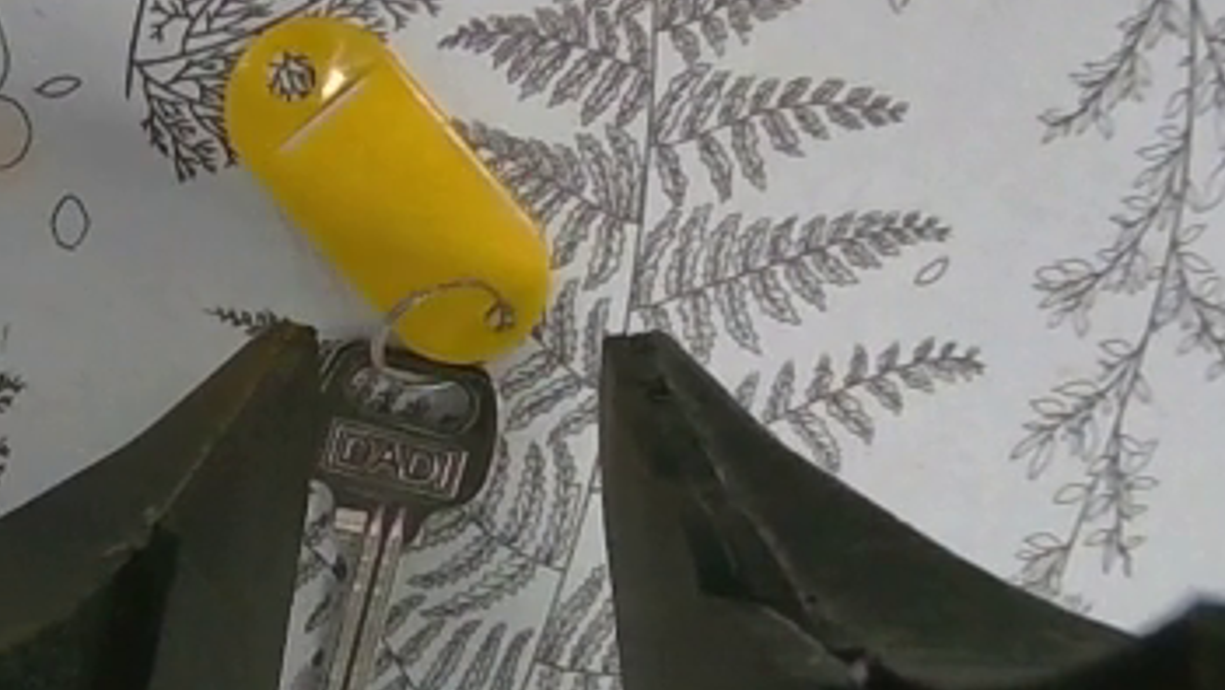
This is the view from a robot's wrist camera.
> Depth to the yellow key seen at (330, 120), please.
Close to 16.0 cm.
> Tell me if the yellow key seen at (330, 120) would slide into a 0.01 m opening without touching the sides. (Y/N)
N
